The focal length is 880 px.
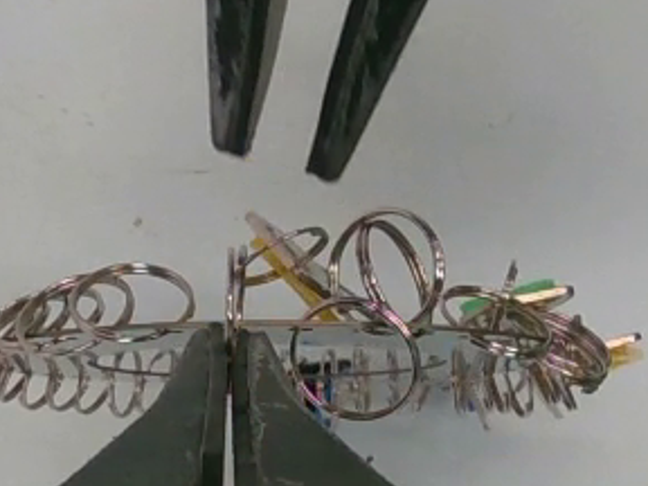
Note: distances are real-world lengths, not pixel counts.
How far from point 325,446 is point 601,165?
282 millimetres

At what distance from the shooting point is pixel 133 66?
0.41 metres

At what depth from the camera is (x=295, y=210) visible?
1.240 ft

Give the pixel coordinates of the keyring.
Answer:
(77,336)

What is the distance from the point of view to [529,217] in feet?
1.16

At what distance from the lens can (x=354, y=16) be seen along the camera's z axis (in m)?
0.11

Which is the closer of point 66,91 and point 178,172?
point 178,172

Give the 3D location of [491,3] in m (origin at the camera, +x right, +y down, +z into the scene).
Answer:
(0.070, -0.101, 0.377)

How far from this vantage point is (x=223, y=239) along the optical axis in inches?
15.06

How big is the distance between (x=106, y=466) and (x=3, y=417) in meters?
0.33

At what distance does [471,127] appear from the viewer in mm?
367

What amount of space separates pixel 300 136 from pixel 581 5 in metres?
0.13

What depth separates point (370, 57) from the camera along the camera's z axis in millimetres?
113

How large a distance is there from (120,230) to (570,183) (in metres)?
0.19

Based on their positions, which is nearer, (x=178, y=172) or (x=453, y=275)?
(x=453, y=275)

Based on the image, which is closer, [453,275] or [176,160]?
[453,275]

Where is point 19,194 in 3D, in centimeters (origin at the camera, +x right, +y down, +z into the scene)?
(-14.8, -2.4, 41.5)

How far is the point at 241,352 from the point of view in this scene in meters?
0.13
